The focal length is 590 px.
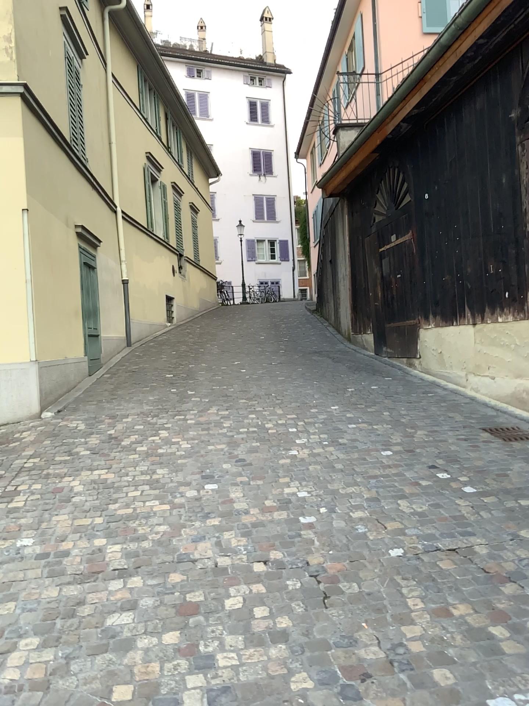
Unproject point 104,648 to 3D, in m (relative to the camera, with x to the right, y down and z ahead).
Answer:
(-0.65, 1.20, 2.38)

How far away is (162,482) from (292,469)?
1.00 m

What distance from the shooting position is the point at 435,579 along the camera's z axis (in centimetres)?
284

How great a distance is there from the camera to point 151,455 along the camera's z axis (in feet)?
16.3

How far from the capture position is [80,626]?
100 inches

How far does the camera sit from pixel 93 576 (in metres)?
2.97

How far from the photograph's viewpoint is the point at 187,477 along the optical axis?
4.43 metres

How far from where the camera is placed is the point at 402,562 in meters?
3.02

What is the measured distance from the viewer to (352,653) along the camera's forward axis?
2.30 metres

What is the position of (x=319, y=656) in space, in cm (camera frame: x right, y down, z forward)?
(21, 119, 229)

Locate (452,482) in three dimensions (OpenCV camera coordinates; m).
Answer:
(1.30, 0.92, 4.11)

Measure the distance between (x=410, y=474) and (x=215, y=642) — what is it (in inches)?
91.5

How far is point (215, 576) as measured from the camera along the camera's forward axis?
2.93 meters

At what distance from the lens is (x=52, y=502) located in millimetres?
3967

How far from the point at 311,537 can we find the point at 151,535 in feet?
3.05
